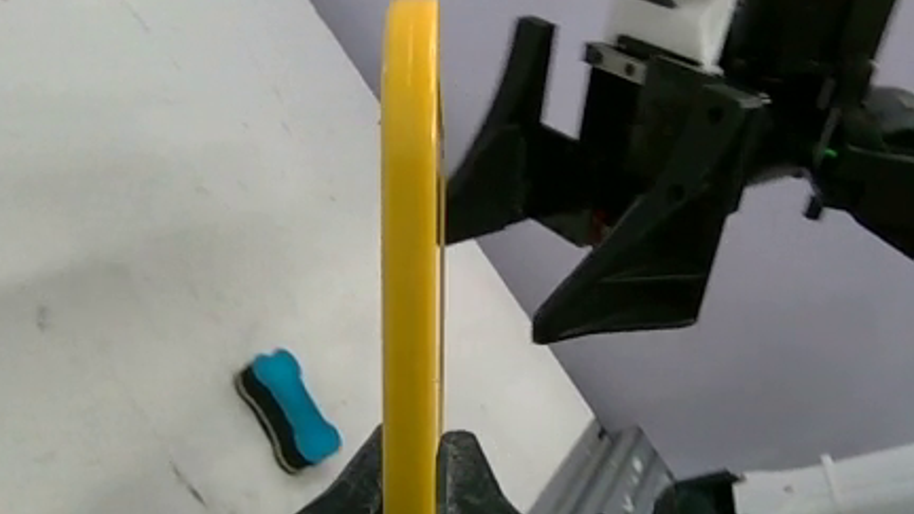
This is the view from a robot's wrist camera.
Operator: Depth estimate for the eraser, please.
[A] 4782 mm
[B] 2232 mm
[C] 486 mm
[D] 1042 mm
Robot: C
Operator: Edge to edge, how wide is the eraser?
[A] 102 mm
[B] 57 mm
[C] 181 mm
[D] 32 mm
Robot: D
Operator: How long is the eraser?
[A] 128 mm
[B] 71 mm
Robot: B
